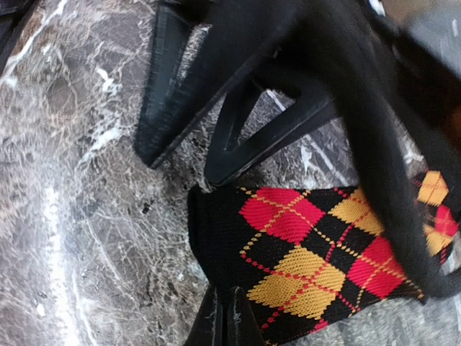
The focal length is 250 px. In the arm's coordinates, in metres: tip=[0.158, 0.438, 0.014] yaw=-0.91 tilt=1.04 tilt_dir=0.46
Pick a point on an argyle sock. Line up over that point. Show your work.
Argyle sock: at (310, 256)
Where the gripper would land: (224, 298)
Offset right in the picture ≈ 0.044 m
Offset up in the picture ≈ 0.020 m
Picture right, in the arm's axes = (cos(yaw), sin(yaw)) = (cos(-0.91), sin(-0.91)) = (0.614, -0.790)
Picture up, in the arm's axes = (-sin(yaw), cos(yaw)) = (0.790, 0.614)
Move = offset right * picture right + offset up * picture up = 0.044 * (0.614, -0.790) + 0.020 * (0.790, 0.614) = (0.043, -0.022) m
Goal = tip + move = (0.158, 0.438) + (0.043, -0.022) = (0.201, 0.416) m
Distance to move = sqrt(0.043^2 + (-0.022)^2) = 0.048 m
Lined up to begin with (within 0.02 m)? 0.048 >= 0.02, so no
